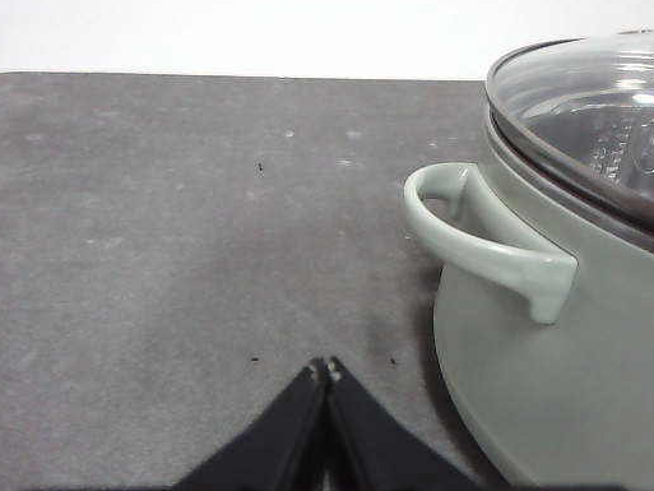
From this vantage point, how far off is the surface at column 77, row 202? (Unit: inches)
Close to 17.5 in.

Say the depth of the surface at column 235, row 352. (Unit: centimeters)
I'd say 31.0 cm.

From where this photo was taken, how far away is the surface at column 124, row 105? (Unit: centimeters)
63.2 cm or so.

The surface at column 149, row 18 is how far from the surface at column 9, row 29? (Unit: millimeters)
The distance is about 166 mm.

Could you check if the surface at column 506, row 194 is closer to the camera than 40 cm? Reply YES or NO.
YES.

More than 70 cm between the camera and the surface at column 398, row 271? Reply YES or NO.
NO.

